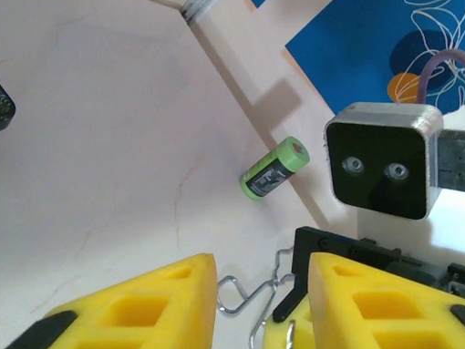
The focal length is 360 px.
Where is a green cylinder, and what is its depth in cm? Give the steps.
Pixel: (274, 169)
Edges: (245, 193), (303, 145)
Apparent size = √((303 − 245)² + (193 − 145)²) = 75 px
Actual size ≈ 11.6 cm
Depth = focal length × actual size ÷ apparent size = 360 × 11.6 ÷ 75 = 55.7 cm
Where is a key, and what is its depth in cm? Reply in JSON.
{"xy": [290, 334], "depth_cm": 11.8}
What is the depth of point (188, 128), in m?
0.56
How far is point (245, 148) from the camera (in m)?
0.65
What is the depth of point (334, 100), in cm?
71.9
